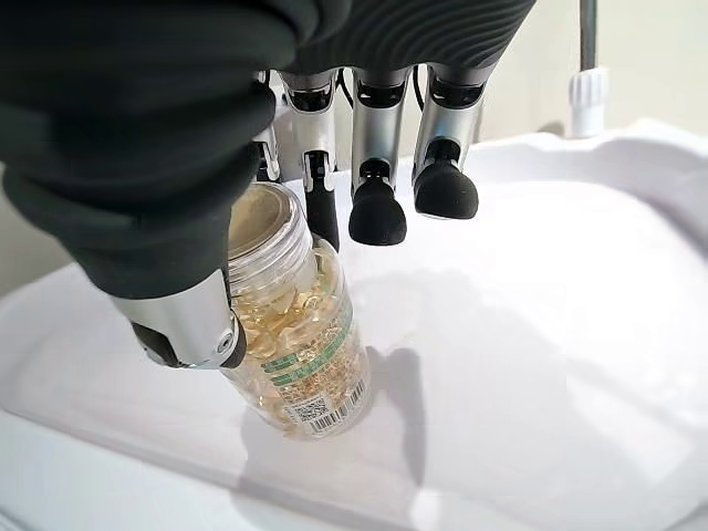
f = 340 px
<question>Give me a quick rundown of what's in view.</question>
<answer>A robot hand with silver and black fingers reaches in from the top left. It is at a clear plastic jar with yellowish contents and a label with green stripes. The jar is on a smooth white surface, with a pale wall behind.</answer>
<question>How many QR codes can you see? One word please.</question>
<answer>One</answer>
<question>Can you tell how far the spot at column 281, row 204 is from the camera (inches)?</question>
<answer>4</answer>
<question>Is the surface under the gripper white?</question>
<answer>Yes, it's white.</answer>
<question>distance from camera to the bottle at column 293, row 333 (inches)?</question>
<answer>4</answer>
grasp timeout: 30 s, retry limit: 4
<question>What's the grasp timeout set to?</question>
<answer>It's 30 s.</answer>
